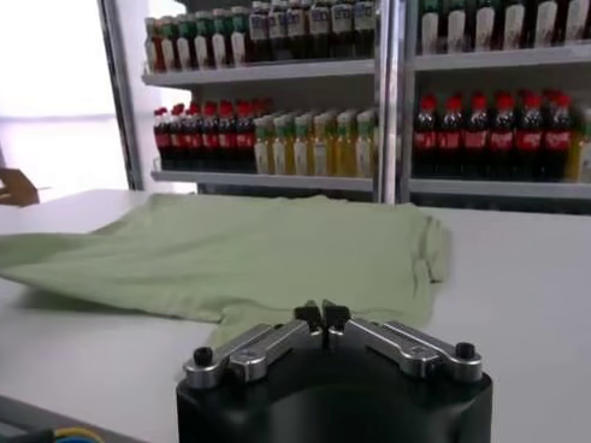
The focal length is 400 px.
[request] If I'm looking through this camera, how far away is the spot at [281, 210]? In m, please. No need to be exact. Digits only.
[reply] 0.69
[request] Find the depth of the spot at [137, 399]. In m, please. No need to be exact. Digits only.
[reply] 0.29
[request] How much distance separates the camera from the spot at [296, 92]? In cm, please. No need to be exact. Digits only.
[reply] 156
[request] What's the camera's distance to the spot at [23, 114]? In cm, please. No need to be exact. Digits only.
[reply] 246
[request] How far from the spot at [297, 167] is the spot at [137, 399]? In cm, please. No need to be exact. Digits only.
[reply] 109
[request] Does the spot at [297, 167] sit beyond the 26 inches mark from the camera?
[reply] Yes.
